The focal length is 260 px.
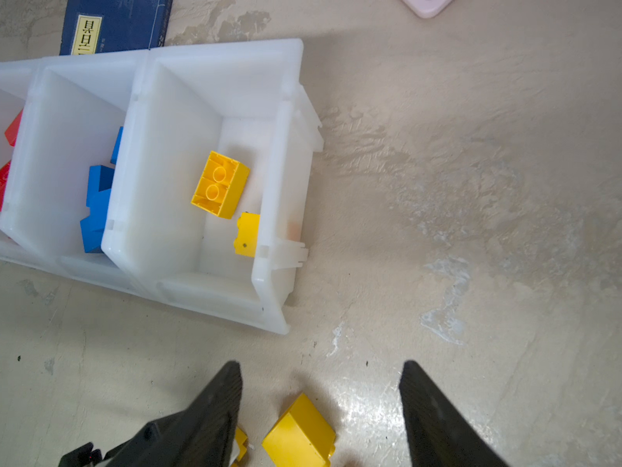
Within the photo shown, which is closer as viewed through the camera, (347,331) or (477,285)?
(477,285)

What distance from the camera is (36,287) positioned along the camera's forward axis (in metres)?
0.331

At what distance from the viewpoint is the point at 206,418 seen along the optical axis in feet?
0.231

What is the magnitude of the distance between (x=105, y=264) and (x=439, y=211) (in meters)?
0.287

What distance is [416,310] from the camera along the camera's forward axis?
19.8 cm

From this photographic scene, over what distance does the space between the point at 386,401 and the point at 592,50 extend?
28.2cm

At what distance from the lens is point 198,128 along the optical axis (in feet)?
0.777

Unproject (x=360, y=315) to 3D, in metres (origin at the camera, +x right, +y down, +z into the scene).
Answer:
(0.041, 0.061, 0.210)

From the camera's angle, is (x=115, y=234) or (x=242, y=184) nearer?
(x=115, y=234)

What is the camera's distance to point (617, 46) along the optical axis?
0.173m

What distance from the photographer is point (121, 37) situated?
311 mm

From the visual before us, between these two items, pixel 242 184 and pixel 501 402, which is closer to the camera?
pixel 501 402

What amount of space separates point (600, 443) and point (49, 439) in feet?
1.623

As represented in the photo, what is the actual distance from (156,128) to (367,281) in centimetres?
19.4

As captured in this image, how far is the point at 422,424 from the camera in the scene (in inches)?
3.00

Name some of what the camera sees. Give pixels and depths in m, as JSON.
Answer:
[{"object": "containers", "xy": [275, 162], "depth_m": 0.157}]

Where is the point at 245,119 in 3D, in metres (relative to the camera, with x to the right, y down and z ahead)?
(-0.063, -0.104, 0.256)

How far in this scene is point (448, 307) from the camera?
0.192 m
